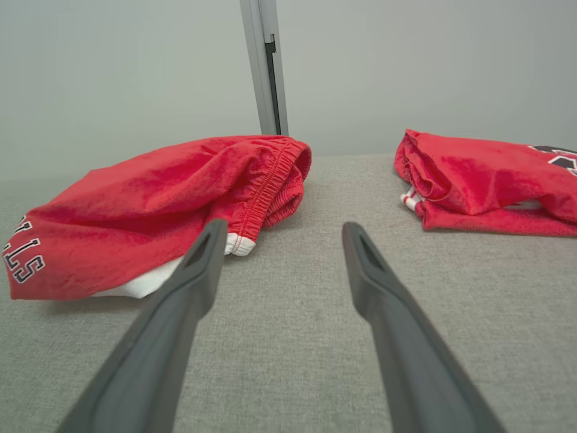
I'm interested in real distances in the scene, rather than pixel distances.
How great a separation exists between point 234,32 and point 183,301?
62.7 centimetres

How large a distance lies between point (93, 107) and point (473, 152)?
30.79 inches

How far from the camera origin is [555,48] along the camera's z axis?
0.527m

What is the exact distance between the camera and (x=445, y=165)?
29.3 cm

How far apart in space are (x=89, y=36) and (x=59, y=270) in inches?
25.12

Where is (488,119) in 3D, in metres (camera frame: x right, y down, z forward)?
(0.427, -0.208, 0.613)

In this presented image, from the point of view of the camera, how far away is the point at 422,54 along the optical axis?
558 millimetres

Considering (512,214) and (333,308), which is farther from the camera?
(512,214)

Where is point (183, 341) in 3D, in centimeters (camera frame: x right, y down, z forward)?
(-2.5, 3.0, 6.9)

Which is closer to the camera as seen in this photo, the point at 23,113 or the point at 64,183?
the point at 64,183

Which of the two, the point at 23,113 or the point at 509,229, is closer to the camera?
the point at 509,229

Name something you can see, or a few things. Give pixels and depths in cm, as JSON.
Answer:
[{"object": "jersey", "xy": [512, 180], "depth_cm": 23.7}, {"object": "shorts", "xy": [164, 204], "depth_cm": 21.4}]

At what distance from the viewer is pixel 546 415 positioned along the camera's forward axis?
0.138 meters

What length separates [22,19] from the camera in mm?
580

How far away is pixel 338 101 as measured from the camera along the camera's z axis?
625 mm

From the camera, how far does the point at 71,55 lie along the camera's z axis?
615mm

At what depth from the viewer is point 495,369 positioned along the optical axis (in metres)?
0.158

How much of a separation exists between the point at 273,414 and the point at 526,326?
15.9cm
